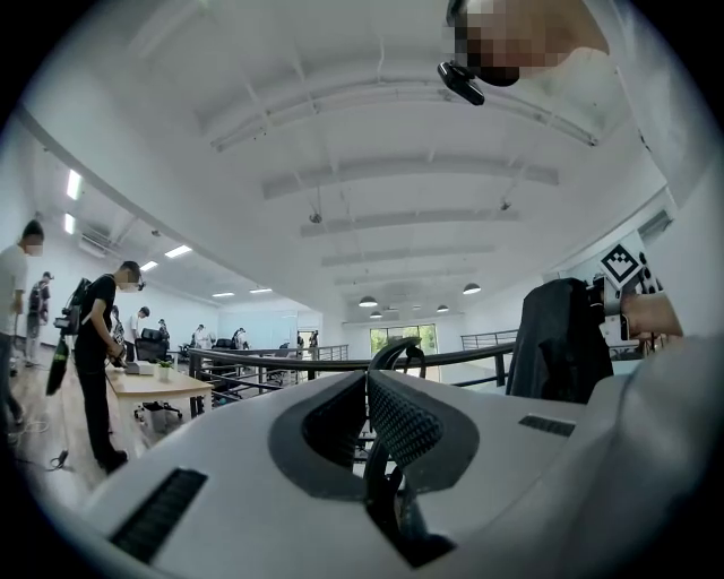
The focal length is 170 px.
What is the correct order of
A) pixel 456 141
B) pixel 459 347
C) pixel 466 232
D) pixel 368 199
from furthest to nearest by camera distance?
pixel 459 347, pixel 466 232, pixel 368 199, pixel 456 141

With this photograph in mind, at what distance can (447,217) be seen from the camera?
3381 millimetres

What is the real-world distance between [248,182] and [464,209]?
4187 mm

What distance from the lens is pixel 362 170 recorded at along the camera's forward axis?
2.265m

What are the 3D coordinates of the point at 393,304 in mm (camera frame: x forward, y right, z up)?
(7102, 1245, -660)

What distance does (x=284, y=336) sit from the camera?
17.893 feet

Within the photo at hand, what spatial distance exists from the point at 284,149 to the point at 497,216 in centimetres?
438.6

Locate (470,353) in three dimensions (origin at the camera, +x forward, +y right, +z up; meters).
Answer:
(1.118, 0.798, -0.483)

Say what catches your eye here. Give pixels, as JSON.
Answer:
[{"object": "garment", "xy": [560, 339]}]

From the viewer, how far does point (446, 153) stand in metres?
1.981

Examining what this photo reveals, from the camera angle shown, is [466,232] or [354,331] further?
[354,331]

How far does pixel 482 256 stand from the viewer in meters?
4.582

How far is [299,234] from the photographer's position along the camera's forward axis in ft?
12.453

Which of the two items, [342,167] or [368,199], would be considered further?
[368,199]

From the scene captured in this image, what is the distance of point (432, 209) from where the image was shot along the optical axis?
3.285 metres

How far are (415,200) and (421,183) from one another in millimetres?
437

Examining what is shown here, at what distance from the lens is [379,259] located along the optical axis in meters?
4.840

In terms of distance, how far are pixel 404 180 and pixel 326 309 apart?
440.1 centimetres
